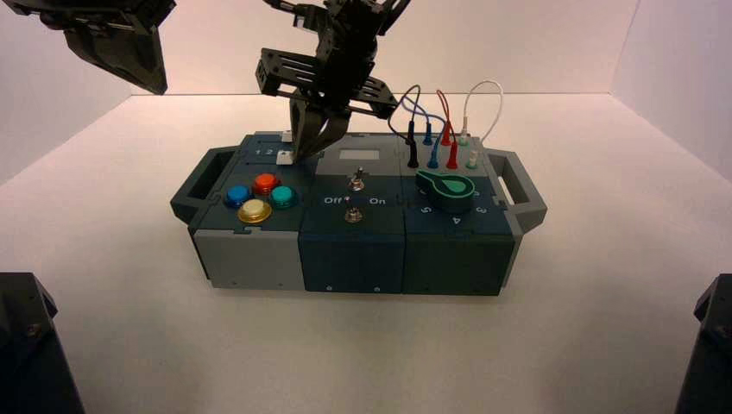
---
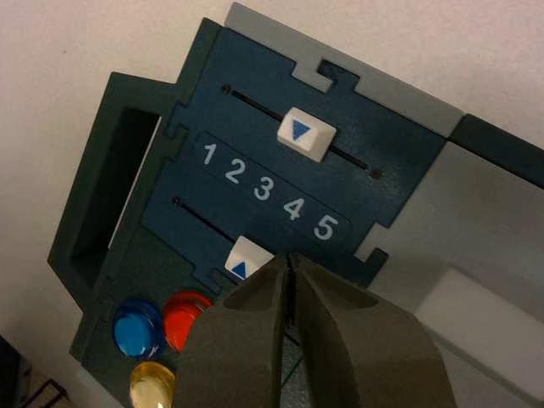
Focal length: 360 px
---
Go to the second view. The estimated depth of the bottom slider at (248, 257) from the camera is 15 cm.
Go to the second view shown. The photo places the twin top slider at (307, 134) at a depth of 13 cm.
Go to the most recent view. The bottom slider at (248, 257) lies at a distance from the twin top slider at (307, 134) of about 6 cm.
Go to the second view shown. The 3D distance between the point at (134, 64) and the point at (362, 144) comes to 21 cm.
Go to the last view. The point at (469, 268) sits 13 cm from the camera.
